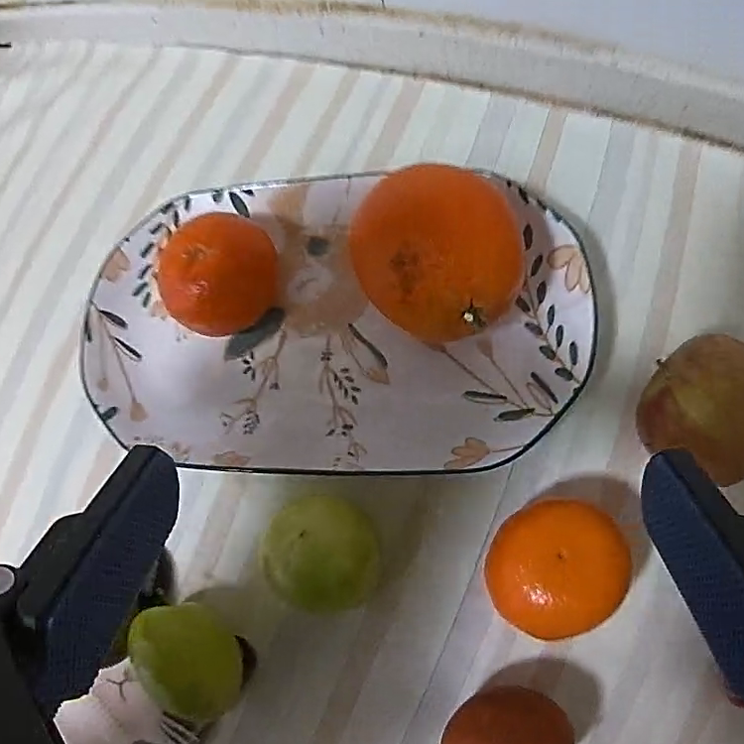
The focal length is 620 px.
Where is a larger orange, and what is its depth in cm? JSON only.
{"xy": [437, 250], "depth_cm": 24.7}
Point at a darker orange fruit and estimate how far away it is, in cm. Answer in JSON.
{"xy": [507, 741], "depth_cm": 19.0}
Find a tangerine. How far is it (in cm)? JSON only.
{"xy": [557, 567], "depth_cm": 21.9}
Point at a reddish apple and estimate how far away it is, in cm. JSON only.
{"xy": [710, 406], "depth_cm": 22.2}
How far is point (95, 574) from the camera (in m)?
0.076
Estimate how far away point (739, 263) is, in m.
0.304
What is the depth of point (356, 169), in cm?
36.5
